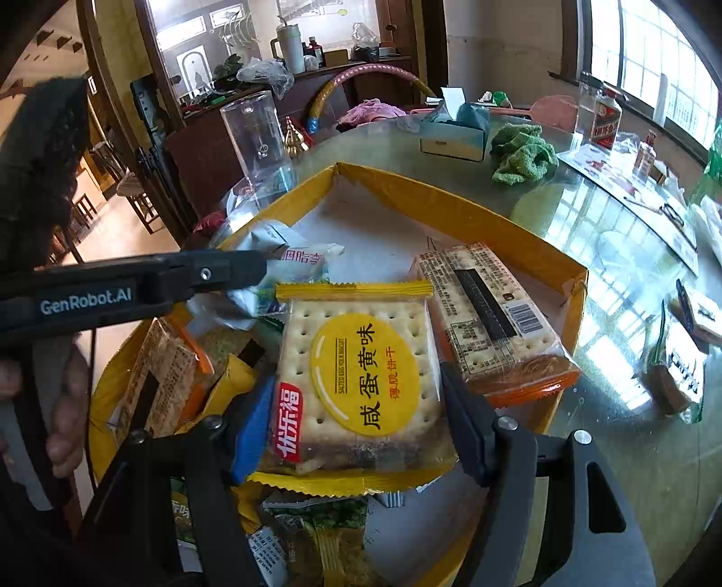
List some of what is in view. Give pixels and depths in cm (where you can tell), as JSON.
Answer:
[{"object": "green cloth", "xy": [524, 154], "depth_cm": 25.9}, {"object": "tall clear glass", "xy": [257, 136]}, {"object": "yellow-edged cracker packet", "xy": [361, 375], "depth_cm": 10.3}, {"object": "white packet", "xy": [289, 271], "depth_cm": 17.5}, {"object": "tray", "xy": [519, 226]}, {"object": "orange-edged cracker packet", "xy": [488, 316], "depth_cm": 12.6}]

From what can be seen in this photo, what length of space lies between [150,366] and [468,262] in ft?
0.678

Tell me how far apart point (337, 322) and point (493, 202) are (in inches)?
9.37

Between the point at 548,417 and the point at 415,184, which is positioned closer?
the point at 548,417

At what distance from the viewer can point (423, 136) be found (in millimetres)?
311

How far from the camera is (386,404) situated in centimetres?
9.6

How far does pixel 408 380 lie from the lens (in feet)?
0.337

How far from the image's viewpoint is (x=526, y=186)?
0.906 ft

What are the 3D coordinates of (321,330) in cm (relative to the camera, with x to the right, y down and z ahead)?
(-1.6, 1.4, 11.6)

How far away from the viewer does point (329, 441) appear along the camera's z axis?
8.8 cm

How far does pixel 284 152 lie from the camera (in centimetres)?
37.1

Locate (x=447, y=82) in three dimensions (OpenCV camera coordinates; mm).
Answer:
(541, -1302, 1241)

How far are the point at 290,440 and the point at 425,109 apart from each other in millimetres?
654

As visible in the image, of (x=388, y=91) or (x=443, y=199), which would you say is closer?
(x=443, y=199)

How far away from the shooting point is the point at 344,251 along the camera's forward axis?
0.211 m

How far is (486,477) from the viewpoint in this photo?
60 mm

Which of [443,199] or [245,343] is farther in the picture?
[443,199]

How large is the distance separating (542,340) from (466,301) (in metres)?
0.046
